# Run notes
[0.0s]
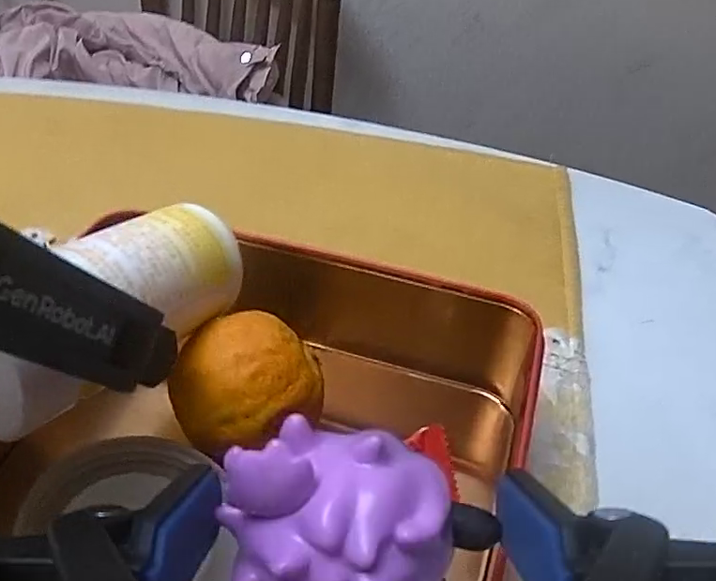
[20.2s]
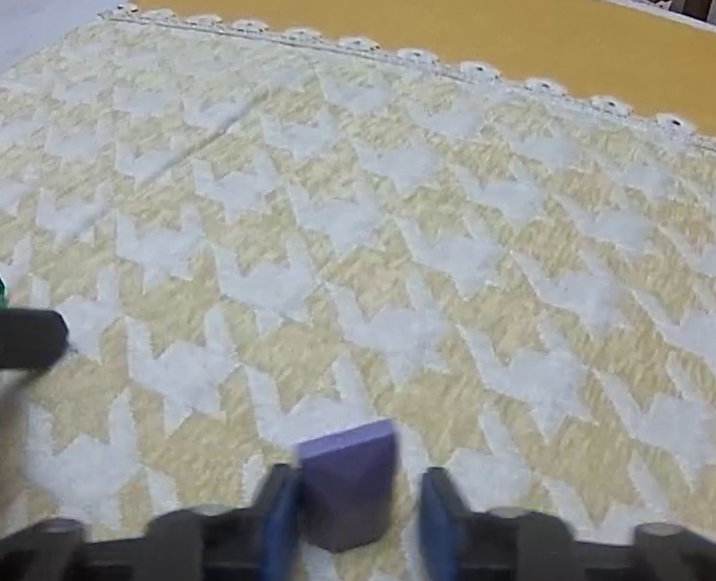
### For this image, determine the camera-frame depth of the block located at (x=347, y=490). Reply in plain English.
Depth: 14 cm.

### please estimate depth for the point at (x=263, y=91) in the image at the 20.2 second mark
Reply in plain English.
It's 33 cm away.

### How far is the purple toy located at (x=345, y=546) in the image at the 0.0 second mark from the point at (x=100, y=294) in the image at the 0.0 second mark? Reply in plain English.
I'd say 6 cm.

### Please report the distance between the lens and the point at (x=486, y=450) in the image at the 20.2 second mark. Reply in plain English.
Approximately 19 cm.

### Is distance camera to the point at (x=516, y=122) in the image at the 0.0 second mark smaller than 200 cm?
yes

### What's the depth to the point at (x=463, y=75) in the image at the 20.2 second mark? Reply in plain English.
35 cm from the camera.

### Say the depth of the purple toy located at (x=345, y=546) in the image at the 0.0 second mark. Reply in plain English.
About 12 cm from the camera.

